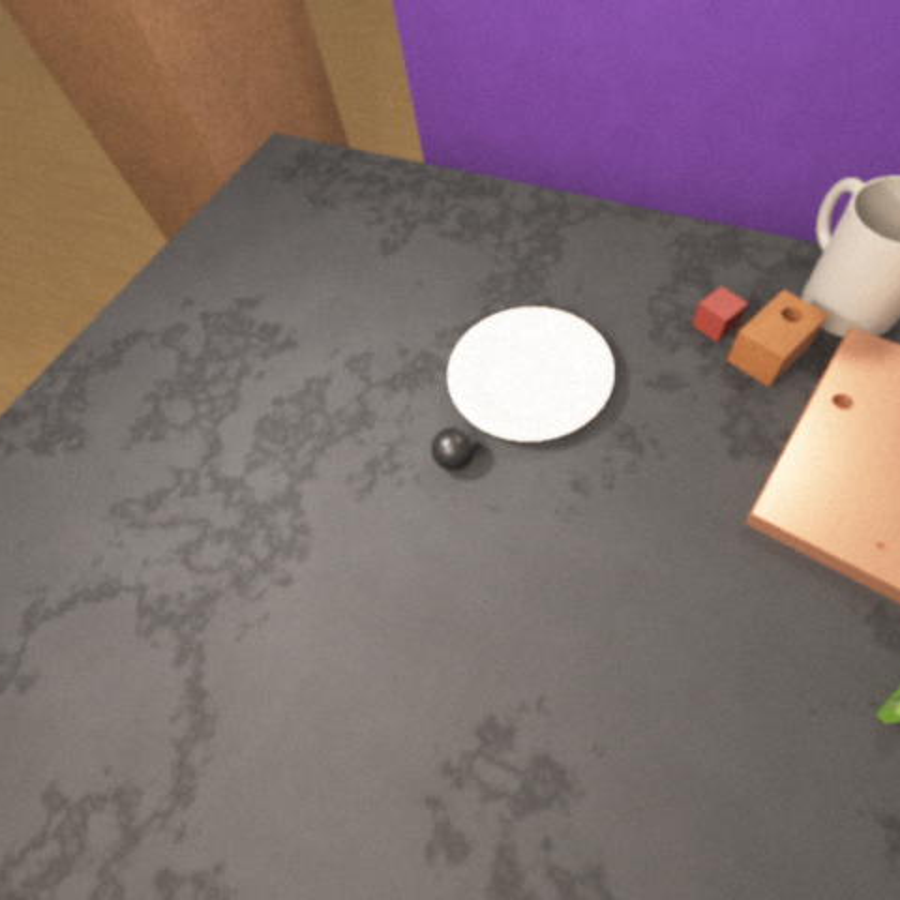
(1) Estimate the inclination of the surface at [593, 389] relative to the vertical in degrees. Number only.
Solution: 69
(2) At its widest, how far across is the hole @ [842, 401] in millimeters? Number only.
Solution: 16
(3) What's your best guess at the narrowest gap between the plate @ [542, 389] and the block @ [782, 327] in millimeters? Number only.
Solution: 100
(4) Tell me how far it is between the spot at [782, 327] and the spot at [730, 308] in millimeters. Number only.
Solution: 47
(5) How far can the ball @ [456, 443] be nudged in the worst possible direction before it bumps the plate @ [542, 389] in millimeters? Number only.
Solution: 12
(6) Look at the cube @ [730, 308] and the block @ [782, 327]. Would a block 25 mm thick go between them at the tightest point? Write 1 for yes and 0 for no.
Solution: 0
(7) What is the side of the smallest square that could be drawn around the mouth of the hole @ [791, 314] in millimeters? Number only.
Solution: 17
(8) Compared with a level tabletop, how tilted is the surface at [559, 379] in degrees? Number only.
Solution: 0
